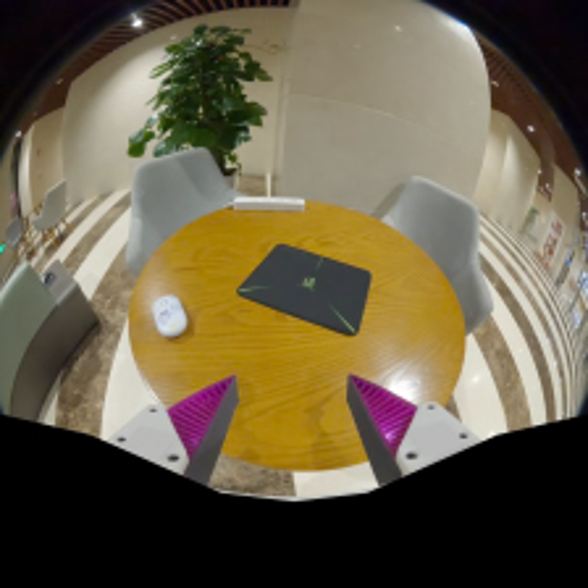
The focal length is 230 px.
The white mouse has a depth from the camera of 14 in.
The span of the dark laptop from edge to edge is 9 in.
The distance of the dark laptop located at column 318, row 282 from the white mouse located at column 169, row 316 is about 12 in.
